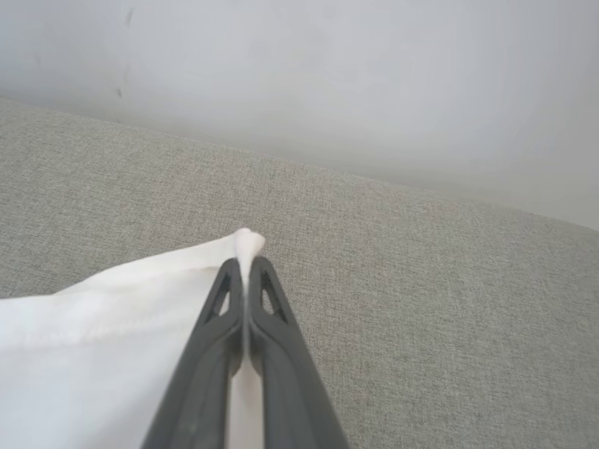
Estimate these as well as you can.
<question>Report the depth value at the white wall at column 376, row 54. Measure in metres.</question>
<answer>0.357 m or so.</answer>
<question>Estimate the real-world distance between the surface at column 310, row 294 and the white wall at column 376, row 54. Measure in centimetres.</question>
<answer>Looks like 26.4 cm.</answer>
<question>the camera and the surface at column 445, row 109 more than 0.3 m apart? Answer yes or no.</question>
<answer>Yes</answer>
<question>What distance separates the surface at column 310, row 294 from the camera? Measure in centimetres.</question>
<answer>The camera is 18.8 cm from the surface at column 310, row 294.</answer>
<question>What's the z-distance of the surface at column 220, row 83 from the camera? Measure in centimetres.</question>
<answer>39.2 cm or so.</answer>
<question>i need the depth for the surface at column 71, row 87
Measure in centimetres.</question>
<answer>Depth: 40.9 cm.</answer>
